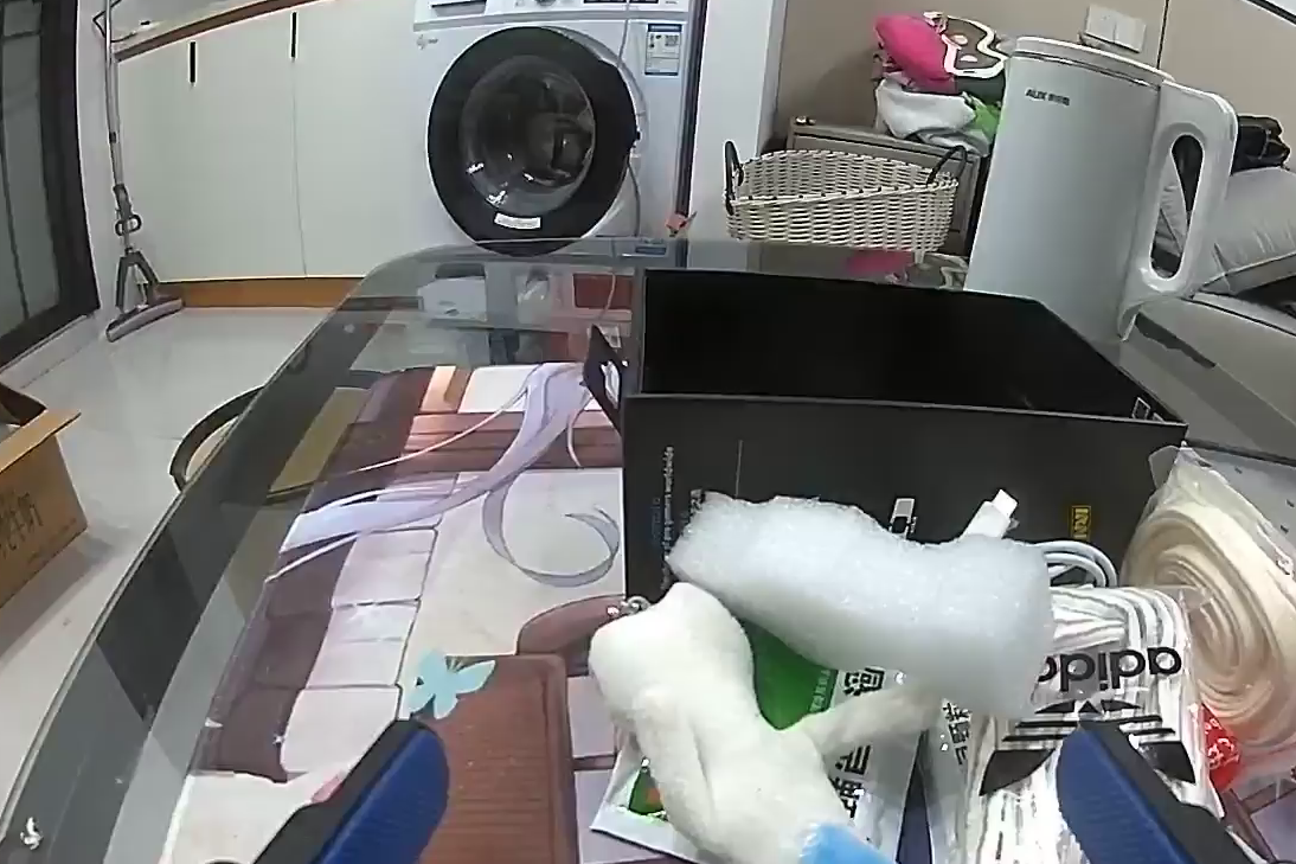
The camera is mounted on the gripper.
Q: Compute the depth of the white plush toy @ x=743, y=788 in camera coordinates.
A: 14.4 centimetres.
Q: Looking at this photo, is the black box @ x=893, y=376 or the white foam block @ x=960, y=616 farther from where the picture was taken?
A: The black box.
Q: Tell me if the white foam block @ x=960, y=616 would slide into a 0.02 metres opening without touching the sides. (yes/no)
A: No.
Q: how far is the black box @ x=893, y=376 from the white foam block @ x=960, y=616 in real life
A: 18.6 centimetres.
